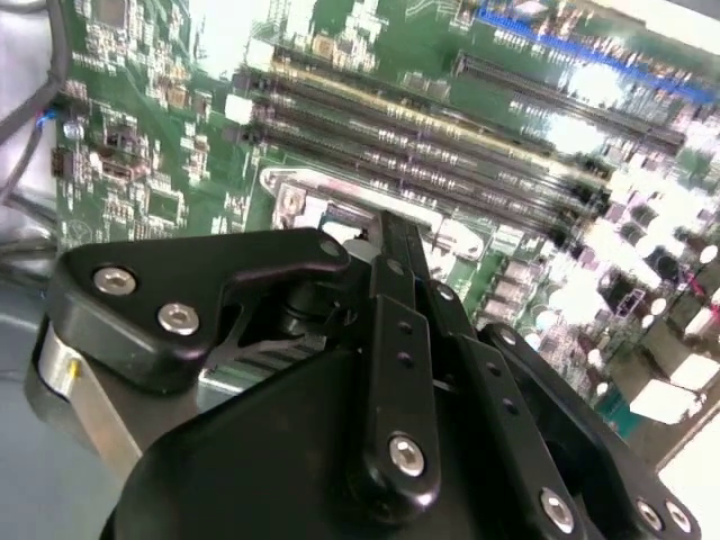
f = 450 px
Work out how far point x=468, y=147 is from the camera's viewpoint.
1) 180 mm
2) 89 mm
1)
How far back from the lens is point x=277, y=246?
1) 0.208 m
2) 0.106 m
2)
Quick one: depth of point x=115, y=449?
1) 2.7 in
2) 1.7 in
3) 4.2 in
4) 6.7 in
1)
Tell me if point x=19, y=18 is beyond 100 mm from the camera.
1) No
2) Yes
2)
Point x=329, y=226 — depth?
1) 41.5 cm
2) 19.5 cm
2)
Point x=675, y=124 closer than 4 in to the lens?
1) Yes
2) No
2)
